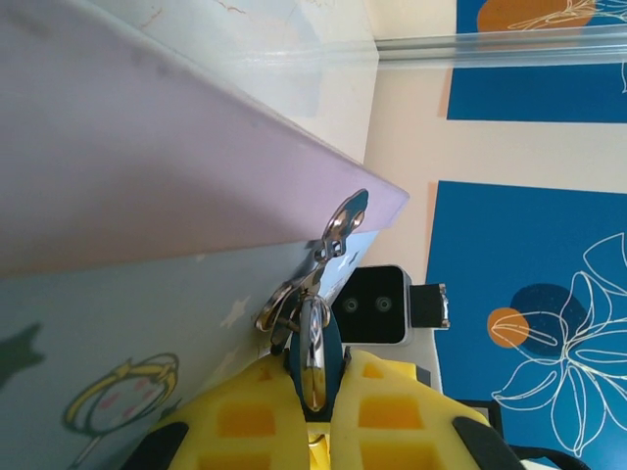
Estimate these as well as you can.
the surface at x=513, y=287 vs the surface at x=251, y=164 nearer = the surface at x=251, y=164
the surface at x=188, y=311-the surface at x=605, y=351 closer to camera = the surface at x=188, y=311
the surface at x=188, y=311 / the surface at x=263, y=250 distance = 1.9 cm
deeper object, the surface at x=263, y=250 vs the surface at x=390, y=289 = the surface at x=390, y=289
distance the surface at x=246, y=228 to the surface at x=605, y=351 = 67.5 cm
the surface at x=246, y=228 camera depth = 6.8 cm
